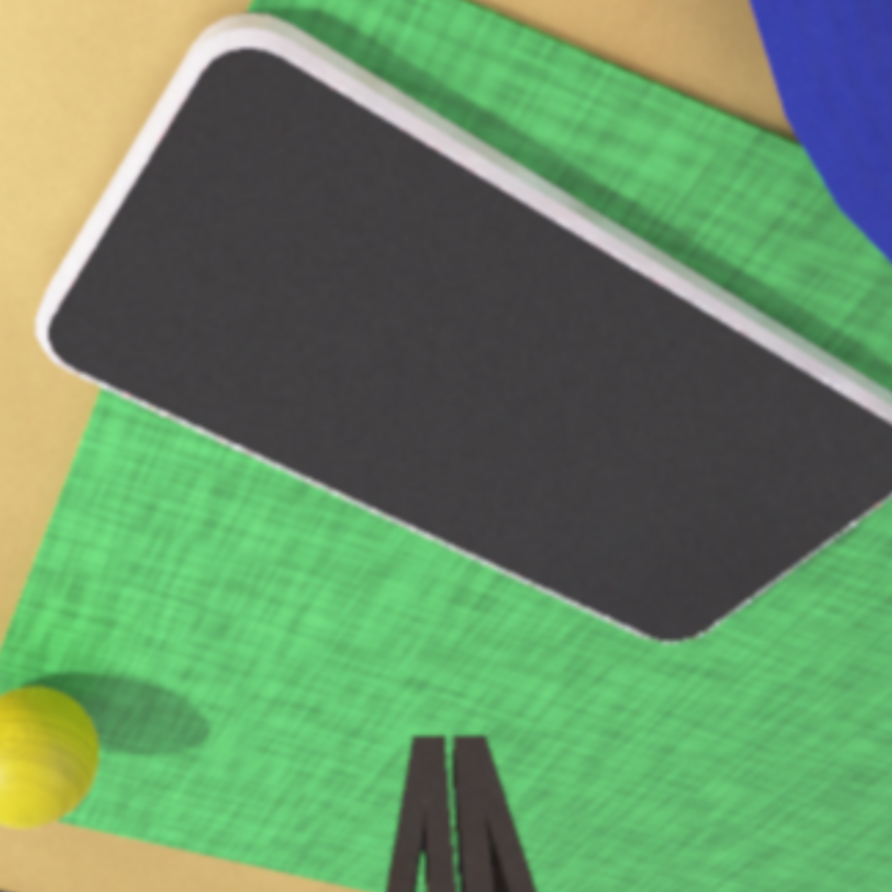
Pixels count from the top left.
distance from fingertips to the phone at (461, 345)? Say it as you would aloud.
eighty-five millimetres

In the approach direction, what's the distance between the fingertips and the ball at (28, 758)? Say it as you would aloud.
seventy-six millimetres

Point (689, 430): still ahead of the fingertips after they advance 40 millimetres in the direction they face?
yep

how much to nudge the hand left or right for the ball at (28, 758)
Say it as you would aloud.
eighty-two millimetres left

lateral offset of point (689, 430) from the gripper fingers? Say it as you would aloud.
fifty millimetres right

